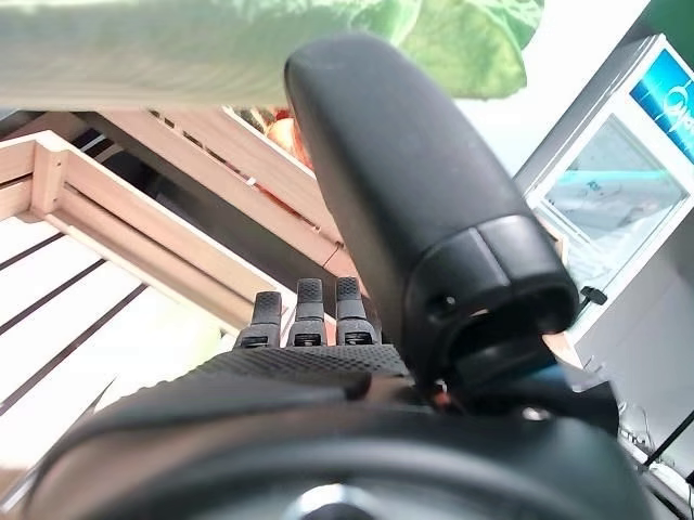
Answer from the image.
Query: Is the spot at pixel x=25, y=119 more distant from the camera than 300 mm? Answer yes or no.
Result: yes
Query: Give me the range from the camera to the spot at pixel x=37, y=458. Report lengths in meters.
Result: 0.323 m
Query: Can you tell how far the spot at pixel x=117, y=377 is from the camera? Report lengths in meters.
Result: 0.411 m
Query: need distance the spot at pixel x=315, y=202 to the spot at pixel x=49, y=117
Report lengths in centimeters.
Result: 38.1 cm
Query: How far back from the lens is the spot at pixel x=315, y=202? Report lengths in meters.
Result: 0.437 m
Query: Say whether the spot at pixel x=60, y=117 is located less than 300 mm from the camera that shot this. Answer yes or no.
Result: no
